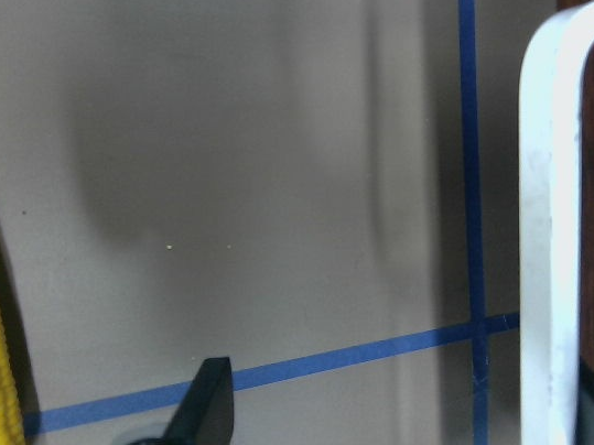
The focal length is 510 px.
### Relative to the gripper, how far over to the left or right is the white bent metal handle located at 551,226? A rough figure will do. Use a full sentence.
To line the gripper up with the white bent metal handle located at 551,226, it needs to move 4 cm to the right.

